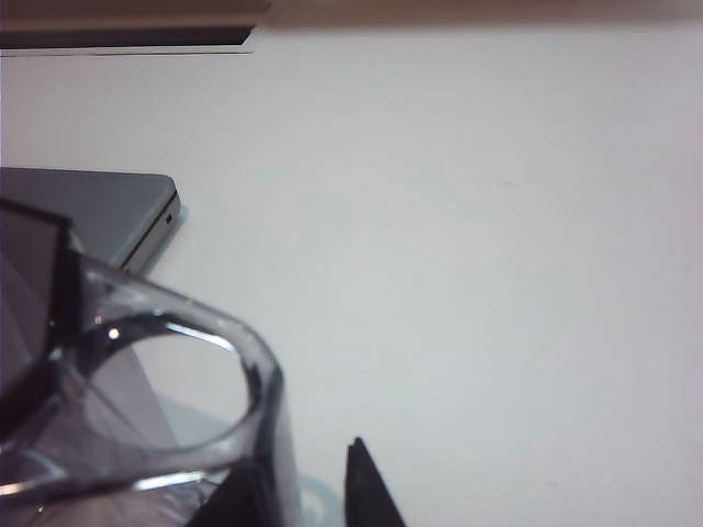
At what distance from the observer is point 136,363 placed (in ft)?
0.623

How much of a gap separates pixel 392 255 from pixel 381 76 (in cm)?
19.9

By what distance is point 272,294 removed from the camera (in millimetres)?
214

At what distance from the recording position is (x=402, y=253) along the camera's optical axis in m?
0.229

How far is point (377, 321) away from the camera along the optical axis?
19.9cm

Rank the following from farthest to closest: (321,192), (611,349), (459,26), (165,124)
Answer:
1. (459,26)
2. (165,124)
3. (321,192)
4. (611,349)

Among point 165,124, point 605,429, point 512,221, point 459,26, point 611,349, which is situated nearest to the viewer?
point 605,429

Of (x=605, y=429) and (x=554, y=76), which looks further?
(x=554, y=76)

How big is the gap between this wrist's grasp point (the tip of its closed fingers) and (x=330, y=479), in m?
0.065

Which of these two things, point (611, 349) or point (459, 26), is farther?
point (459, 26)

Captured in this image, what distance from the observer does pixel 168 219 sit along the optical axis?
0.248m

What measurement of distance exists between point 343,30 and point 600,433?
0.404 m

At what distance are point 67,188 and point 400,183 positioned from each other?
16.8 cm

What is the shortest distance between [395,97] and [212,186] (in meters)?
0.146

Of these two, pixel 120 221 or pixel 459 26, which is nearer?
pixel 120 221

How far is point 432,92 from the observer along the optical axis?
0.348m

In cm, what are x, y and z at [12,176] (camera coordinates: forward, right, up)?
(26.1, -18.0, 4.5)

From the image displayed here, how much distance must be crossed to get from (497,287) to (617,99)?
197mm

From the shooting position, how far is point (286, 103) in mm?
350

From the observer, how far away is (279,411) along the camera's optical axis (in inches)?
6.77

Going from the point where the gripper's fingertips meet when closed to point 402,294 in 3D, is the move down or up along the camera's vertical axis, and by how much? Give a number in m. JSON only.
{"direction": "up", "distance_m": 0.023}

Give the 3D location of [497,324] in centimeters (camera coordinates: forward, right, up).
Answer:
(19.4, 5.4, -2.4)

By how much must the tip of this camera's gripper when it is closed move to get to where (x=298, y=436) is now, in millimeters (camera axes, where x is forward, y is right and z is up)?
(69, -11, -20)

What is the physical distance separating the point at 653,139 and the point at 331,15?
324mm

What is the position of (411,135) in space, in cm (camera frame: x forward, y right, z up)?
(30.7, 3.3, 7.8)

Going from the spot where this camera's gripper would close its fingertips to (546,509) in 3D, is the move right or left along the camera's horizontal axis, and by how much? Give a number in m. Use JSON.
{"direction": "right", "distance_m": 0.063}

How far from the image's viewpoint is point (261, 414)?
6.77 inches
